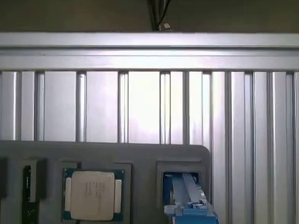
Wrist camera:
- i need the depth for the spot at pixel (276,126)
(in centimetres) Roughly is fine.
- 28 centimetres.
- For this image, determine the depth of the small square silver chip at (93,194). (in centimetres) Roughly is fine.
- 26 centimetres.
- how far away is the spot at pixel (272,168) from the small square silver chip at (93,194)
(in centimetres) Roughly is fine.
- 17 centimetres.
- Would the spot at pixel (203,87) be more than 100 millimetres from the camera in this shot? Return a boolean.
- True
